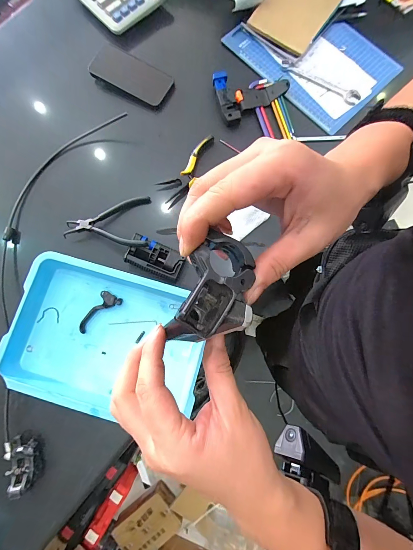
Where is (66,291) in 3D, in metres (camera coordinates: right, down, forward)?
(-0.251, 0.030, 0.485)

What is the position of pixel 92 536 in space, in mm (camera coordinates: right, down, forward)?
(-437, 1005, 1042)

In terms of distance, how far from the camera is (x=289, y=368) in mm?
476

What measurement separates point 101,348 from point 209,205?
1.325 ft

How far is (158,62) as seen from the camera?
2.063 feet

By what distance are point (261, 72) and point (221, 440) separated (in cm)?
66.8

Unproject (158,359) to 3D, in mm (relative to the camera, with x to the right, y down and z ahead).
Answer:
(-33, 57, 183)

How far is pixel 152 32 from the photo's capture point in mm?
605

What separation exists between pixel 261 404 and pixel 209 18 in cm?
133.7

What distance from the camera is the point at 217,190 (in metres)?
0.150

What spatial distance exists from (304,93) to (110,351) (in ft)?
2.070

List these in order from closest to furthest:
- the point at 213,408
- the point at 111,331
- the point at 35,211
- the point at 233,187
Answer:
the point at 233,187
the point at 213,408
the point at 111,331
the point at 35,211

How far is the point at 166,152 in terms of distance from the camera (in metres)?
0.575

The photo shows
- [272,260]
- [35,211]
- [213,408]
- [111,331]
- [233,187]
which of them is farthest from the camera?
[35,211]

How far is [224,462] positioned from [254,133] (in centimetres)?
55.3

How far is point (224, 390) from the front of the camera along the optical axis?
19.2 centimetres

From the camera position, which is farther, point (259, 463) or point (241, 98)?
point (241, 98)

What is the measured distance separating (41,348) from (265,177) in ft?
1.601

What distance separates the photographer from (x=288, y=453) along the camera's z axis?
0.250 m

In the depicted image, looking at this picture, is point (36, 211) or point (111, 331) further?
point (36, 211)

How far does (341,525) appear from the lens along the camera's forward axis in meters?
0.210

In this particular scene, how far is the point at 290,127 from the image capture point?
0.535 m

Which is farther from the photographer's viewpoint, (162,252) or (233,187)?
(162,252)
